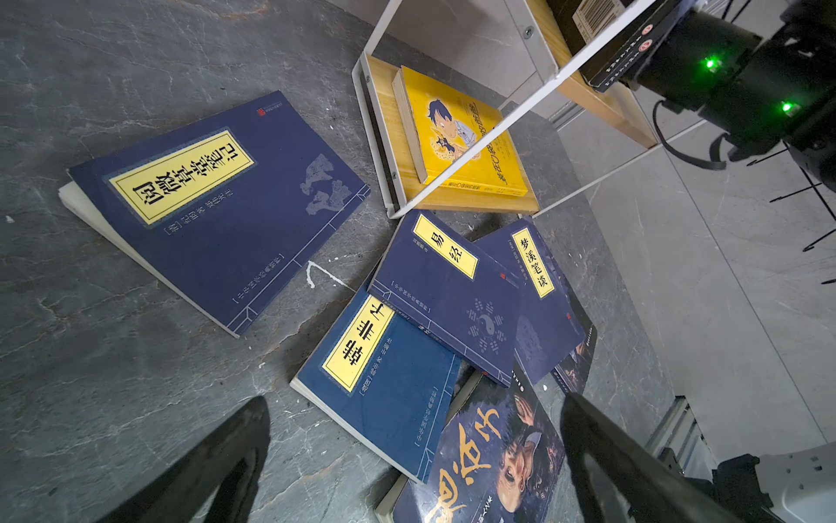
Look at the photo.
Prompt: Which way, right or left, would I slide the gripper in a photo edit to move it away from the top navy book at pixel (227,197)?
Response: Right

Prompt: Would it be wrong to deny that the top navy book at pixel (227,197) is to the right of the yellow cartoon-cover book at pixel (445,118), from the camera's perspective?
Response: No

Prompt: Which direction should the yellow cartoon-cover book at pixel (445,118) be pushed, away from the camera or toward the camera, so it ends up the same distance from the lens as the top navy book at pixel (227,197)?
Response: Toward the camera

